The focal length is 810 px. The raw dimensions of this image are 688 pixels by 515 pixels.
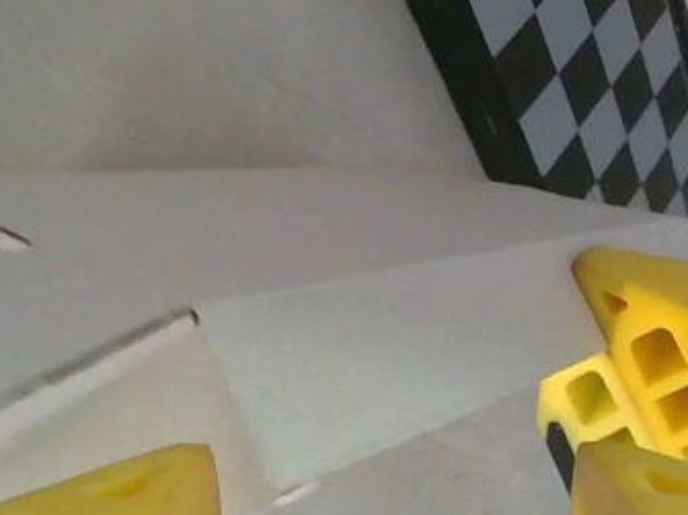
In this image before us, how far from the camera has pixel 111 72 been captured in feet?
0.978

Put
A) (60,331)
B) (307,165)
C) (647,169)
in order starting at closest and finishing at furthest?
1. (60,331)
2. (307,165)
3. (647,169)

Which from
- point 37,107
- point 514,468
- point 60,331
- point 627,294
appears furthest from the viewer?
point 514,468

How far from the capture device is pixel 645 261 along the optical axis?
0.185 m

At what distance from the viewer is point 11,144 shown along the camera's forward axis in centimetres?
28.0

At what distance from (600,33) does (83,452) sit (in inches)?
16.03

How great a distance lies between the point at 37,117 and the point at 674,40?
1.293 ft

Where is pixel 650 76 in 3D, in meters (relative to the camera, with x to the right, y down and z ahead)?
(0.191, -0.112, 0.484)

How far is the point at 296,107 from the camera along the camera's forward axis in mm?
359

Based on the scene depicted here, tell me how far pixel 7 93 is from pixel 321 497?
0.252 m

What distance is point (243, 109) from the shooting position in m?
0.339

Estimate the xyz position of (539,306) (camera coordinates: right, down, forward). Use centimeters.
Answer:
(4.0, 1.0, 16.5)

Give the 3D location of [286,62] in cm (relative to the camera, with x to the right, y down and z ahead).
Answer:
(-2.5, -8.5, 34.9)

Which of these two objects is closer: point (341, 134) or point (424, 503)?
point (341, 134)

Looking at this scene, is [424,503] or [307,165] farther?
[424,503]

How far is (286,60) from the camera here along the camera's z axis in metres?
0.349

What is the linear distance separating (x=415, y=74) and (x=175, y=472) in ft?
1.129

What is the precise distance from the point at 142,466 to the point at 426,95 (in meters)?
0.348

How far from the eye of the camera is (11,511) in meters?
0.077

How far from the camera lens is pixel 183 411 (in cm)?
10.7

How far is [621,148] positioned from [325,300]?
1.295 ft

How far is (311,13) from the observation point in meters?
0.352

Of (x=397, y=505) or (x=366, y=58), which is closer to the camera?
(x=366, y=58)
